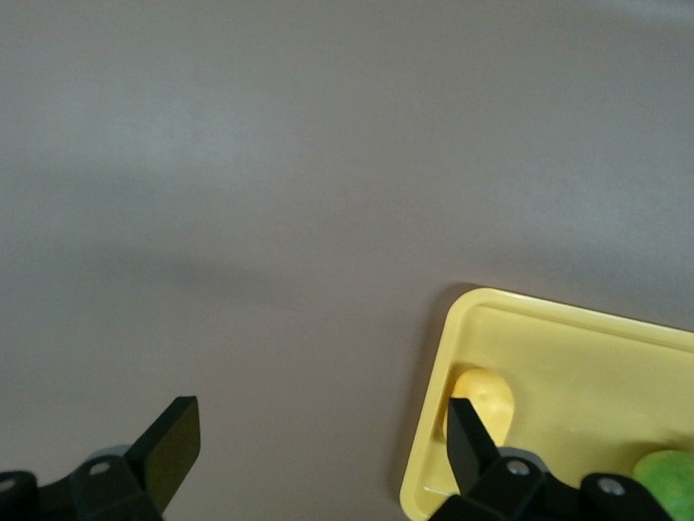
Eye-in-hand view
In this image, the depth of the surface at [487, 479] is roughly 0.10 metres.
Measured point to point, the surface at [567, 104] and the surface at [487, 479] are 0.38 metres apart.
The difference in camera distance, the surface at [27, 459] minus the surface at [123, 35], is 0.09 metres.
The distance from the camera to the surface at [537, 398] is 0.43 metres.
The distance from the camera to the surface at [352, 157] is 0.41 metres.
